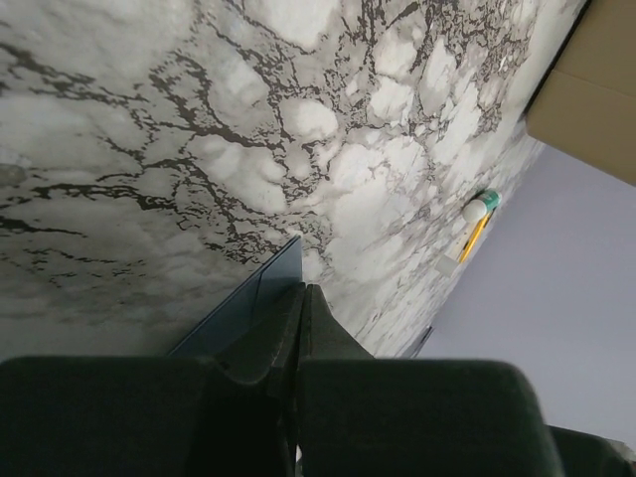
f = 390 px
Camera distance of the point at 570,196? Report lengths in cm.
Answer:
Its depth is about 76.5 cm.
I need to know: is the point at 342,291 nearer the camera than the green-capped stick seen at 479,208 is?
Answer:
yes
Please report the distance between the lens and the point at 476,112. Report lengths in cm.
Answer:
22.0 cm from the camera.
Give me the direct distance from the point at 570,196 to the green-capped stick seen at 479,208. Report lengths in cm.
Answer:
It's about 53.9 cm.
